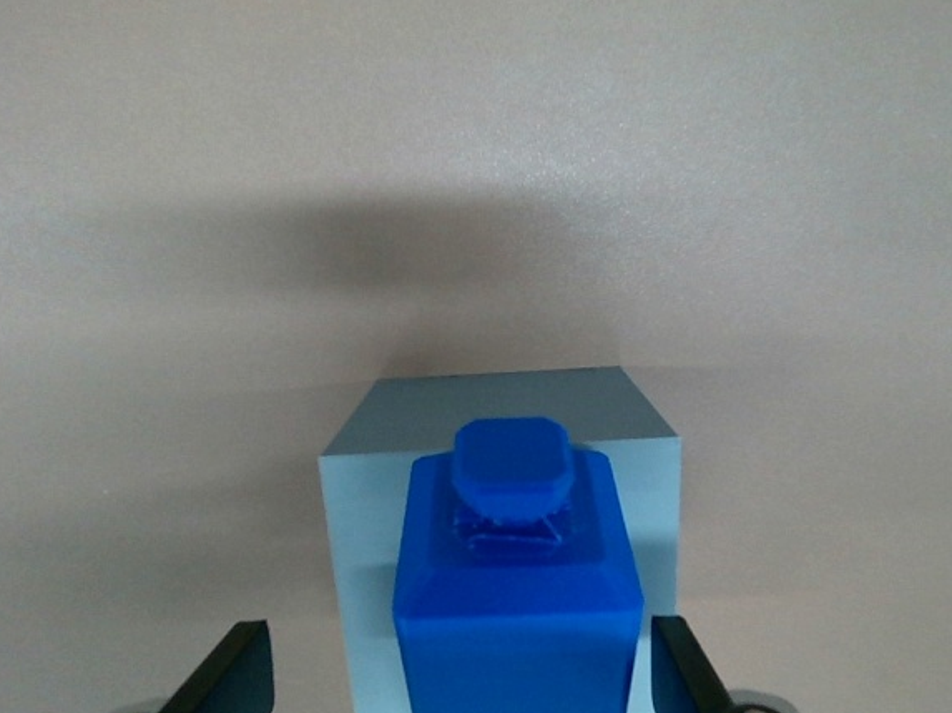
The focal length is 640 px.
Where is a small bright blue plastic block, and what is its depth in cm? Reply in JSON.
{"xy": [517, 599], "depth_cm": 11.5}
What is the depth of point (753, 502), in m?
0.25
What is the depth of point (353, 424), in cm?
18.4
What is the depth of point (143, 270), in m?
0.23
